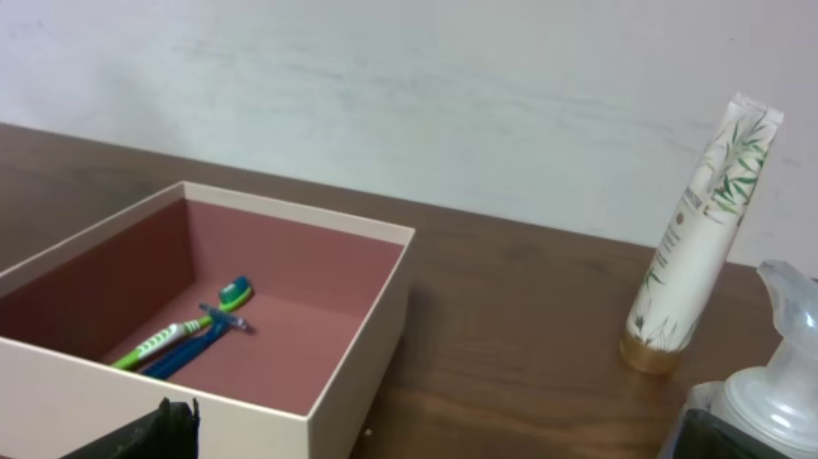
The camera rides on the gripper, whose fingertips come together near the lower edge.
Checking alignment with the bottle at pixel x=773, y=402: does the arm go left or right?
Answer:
right
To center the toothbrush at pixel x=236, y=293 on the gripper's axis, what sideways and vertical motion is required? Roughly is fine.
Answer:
left: 16 centimeters, then down: 11 centimeters
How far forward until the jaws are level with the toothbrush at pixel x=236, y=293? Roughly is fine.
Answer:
~27 centimeters
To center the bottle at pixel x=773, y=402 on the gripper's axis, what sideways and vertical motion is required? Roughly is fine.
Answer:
right: 13 centimeters, then down: 5 centimeters
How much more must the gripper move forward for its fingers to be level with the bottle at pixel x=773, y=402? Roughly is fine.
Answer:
~7 centimeters
